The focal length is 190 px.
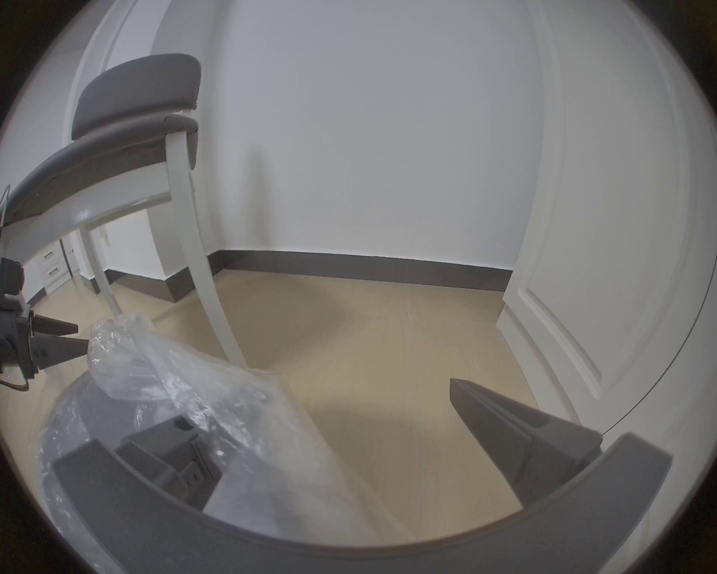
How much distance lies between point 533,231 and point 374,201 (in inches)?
17.43

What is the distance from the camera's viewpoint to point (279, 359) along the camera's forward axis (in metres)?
0.386

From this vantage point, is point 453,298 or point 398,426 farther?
point 453,298

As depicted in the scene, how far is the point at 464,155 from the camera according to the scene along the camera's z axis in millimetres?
460

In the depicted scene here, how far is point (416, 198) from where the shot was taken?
550 millimetres

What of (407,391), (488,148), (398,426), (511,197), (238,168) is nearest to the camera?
(398,426)

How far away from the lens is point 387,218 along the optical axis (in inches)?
23.49

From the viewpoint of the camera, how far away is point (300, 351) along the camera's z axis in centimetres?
41.2

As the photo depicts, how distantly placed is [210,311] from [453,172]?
68.3 cm

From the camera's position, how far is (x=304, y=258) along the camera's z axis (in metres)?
0.700

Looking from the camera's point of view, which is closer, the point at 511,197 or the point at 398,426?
the point at 398,426

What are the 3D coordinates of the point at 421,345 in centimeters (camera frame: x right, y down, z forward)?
(14.8, 13.5, 43.6)

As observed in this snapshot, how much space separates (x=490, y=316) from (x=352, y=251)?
0.501m

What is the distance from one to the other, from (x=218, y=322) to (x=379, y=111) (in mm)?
651

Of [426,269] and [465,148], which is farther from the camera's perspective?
[426,269]

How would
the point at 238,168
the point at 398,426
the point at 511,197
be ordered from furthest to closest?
the point at 238,168, the point at 511,197, the point at 398,426

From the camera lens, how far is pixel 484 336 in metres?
0.451

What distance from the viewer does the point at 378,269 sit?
2.243ft

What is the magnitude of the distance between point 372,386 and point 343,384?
0.055 metres

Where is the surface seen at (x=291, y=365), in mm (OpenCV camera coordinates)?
(-143, 162, 377)

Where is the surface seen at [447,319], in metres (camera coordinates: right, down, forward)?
(0.252, 0.090, 0.517)

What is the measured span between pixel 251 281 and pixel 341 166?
521mm

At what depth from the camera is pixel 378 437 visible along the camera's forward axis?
25.7 centimetres
